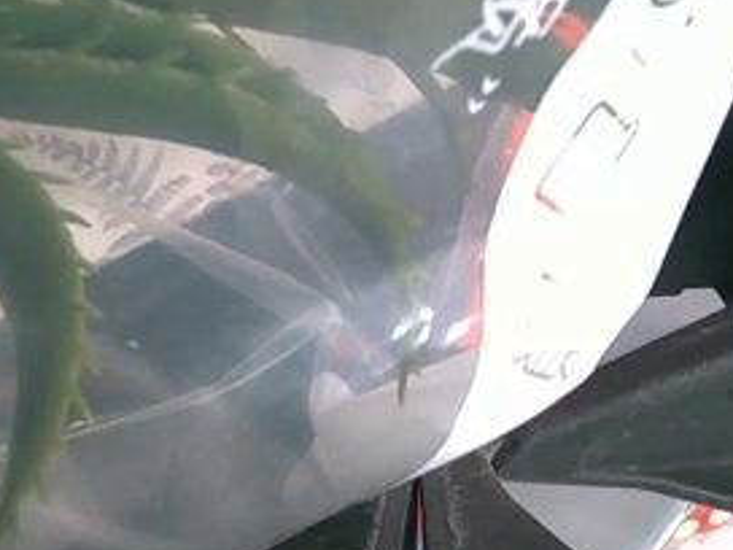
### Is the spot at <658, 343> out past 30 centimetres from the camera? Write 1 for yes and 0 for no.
0

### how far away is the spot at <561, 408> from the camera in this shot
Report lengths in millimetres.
144 millimetres.

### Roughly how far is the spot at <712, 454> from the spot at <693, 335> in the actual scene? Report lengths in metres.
0.028 metres.

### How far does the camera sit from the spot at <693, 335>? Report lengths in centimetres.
14.5 centimetres.

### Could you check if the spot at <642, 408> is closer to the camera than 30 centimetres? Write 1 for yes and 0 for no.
1

